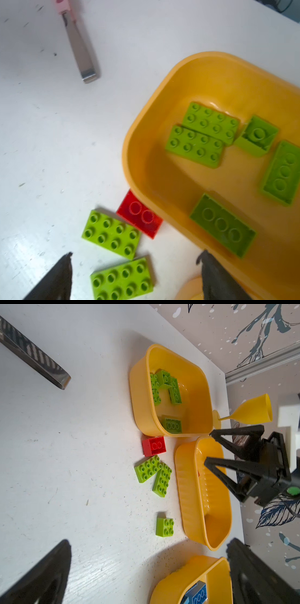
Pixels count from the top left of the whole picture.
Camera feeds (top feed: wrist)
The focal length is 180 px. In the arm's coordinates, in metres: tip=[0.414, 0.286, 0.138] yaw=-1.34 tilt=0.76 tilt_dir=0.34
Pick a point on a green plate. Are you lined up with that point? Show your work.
Green plate: at (121, 283)
Spot straight below the gripper: (147, 237)
Gap right in the image ≈ -0.029 m
Gap up in the image ≈ -0.043 m
Image right, in the arm's axes = (cos(yaw), sin(yaw)) = (cos(-1.34), sin(-1.34)) = (0.229, -0.973)
Image up, in the arm's axes = (-sin(yaw), cos(yaw)) = (0.973, 0.229)
Move = gap right * image right + gap up * image up = -0.029 * (0.229, -0.973) + (-0.043) * (0.973, 0.229) = (-0.048, 0.018) m
New position = tip + move = (0.414, 0.286) + (-0.048, 0.018) = (0.366, 0.304) m
Distance to move = sqrt((-0.048)^2 + 0.018^2) = 0.051 m
Lined up (within 0.02 m)? 0.051 >= 0.02, so no
